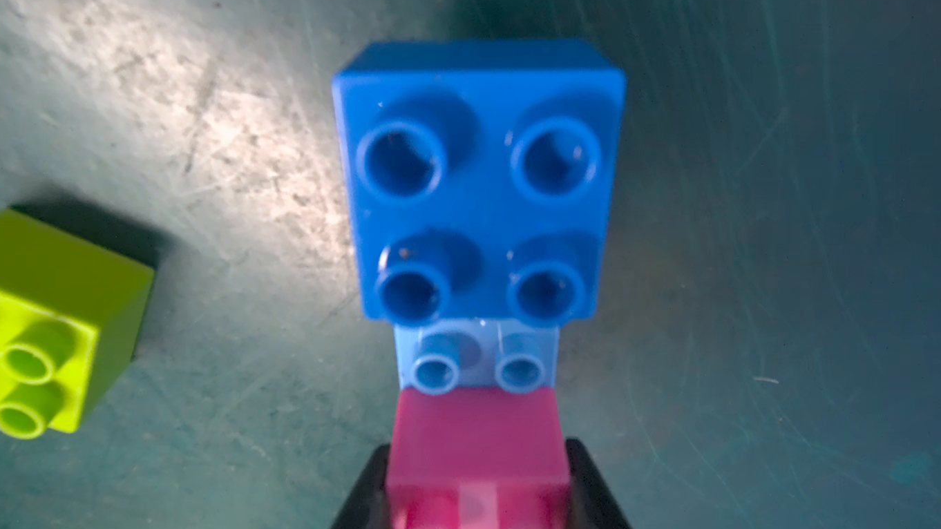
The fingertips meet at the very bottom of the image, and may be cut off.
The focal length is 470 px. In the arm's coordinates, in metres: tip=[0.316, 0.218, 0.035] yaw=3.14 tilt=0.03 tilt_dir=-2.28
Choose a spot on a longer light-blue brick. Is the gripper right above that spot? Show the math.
Longer light-blue brick: at (477, 357)
Spot straight below the gripper: (488, 496)
Gap right in the picture ≈ -0.003 m
Gap up in the picture ≈ 0.030 m
Picture right, in the arm's axes = (cos(yaw), sin(yaw)) = (cos(3.14), sin(3.14)) = (-1.000, 0.002)
Picture up, in the arm's axes = (-sin(yaw), cos(yaw)) = (-0.002, -1.000)
Move = gap right × picture right + gap up × picture up = -0.003 × (-1.000, 0.002) + 0.030 × (-0.002, -1.000) = (0.003, -0.030) m
Goal = tip + move = (0.316, 0.218) + (0.003, -0.030) = (0.319, 0.188) m
Distance to move = √(0.003² + (-0.030)²) = 0.030 m
Lined up (within 0.02 m)? 0.030 ≥ 0.02, so no
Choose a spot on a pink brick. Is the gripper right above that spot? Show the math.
Pink brick: at (477, 440)
Spot straight below the gripper: (488, 496)
Gap right in the picture ≈ -0.003 m
Gap up in the picture ≈ 0.022 m
Picture right, in the arm's axes = (cos(yaw), sin(yaw)) = (cos(3.14), sin(3.14)) = (-1.000, 0.002)
Picture up, in the arm's axes = (-sin(yaw), cos(yaw)) = (-0.002, -1.000)
Move = gap right × picture right + gap up × picture up = -0.003 × (-1.000, 0.002) + 0.022 × (-0.002, -1.000) = (0.003, -0.022) m
Goal = tip + move = (0.316, 0.218) + (0.003, -0.022) = (0.319, 0.196) m
Distance to move = √(0.003² + (-0.022)²) = 0.022 m
Lined up (within 0.02 m)? 0.022 ≥ 0.02, so no
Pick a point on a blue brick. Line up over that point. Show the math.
Blue brick: at (480, 184)
Spot straight below the gripper: (488, 496)
Gap right in the picture ≈ -0.003 m
Gap up in the picture ≈ 0.065 m
Picture right, in the arm's axes = (cos(yaw), sin(yaw)) = (cos(3.14), sin(3.14)) = (-1.000, 0.002)
Picture up, in the arm's axes = (-sin(yaw), cos(yaw)) = (-0.002, -1.000)
Move = gap right × picture right + gap up × picture up = -0.003 × (-1.000, 0.002) + 0.065 × (-0.002, -1.000) = (0.003, -0.065) m
Goal = tip + move = (0.316, 0.218) + (0.003, -0.065) = (0.319, 0.153) m
Distance to move = √(0.003² + (-0.065)²) = 0.065 m
Already lined up (within 0.02 m)? 0.065 ≥ 0.02, so no
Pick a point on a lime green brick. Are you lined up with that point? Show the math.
Lime green brick: at (21, 319)
Spot straight below the gripper: (488, 496)
Gap right in the picture ≈ -0.088 m
Gap up in the picture ≈ 0.034 m
Picture right, in the arm's axes = (cos(yaw), sin(yaw)) = (cos(3.14), sin(3.14)) = (-1.000, 0.002)
Picture up, in the arm's axes = (-sin(yaw), cos(yaw)) = (-0.002, -1.000)
Move = gap right × picture right + gap up × picture up = -0.088 × (-1.000, 0.002) + 0.034 × (-0.002, -1.000) = (0.088, -0.034) m
Goal = tip + move = (0.316, 0.218) + (0.088, -0.034) = (0.404, 0.184) m
Distance to move = √(0.088² + (-0.034)²) = 0.094 m
Lined up (within 0.02 m)? 0.094 ≥ 0.02, so no
